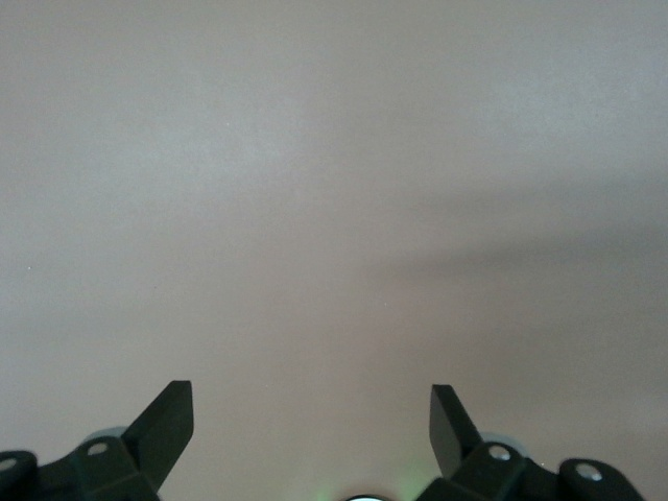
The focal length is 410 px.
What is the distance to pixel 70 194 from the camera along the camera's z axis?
0.594 metres

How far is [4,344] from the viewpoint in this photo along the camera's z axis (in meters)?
0.642

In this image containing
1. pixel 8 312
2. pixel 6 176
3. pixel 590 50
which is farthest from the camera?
pixel 8 312

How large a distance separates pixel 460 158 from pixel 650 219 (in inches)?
11.55

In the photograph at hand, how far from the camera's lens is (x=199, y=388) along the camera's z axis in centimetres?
64.9

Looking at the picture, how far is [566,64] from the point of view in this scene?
545 mm

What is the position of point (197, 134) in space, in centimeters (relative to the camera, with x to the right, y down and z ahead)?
(-19.8, -17.2, 57.3)

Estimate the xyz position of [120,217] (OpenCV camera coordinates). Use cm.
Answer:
(-32.3, -5.6, 59.9)

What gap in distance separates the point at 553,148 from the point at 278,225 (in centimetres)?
40.7

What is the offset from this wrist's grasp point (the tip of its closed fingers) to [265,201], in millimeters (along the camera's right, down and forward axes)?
(-94, -140, 426)

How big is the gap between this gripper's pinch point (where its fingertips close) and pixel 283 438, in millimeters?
559

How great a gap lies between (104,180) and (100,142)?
0.053 meters

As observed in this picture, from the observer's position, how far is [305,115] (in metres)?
0.565

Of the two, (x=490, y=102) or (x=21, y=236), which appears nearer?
(x=490, y=102)

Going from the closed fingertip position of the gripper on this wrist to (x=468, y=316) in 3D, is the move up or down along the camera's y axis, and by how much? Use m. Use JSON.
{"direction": "down", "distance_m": 0.032}

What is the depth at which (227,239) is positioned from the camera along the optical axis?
602mm

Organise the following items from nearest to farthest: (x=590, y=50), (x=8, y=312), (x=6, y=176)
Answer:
(x=590, y=50)
(x=6, y=176)
(x=8, y=312)

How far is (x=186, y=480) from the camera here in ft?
2.240

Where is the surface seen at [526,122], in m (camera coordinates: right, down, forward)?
(0.264, -0.185, 0.560)

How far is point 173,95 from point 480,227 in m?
0.476

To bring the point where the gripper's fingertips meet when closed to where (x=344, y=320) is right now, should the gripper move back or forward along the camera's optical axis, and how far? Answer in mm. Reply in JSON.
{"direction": "forward", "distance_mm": 458}

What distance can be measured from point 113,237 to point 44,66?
9.91 inches

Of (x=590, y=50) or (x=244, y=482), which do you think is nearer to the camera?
(x=590, y=50)

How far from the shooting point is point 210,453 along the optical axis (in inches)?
26.43

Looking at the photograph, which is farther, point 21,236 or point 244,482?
point 244,482

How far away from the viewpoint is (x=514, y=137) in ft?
1.852

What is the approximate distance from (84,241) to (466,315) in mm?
590
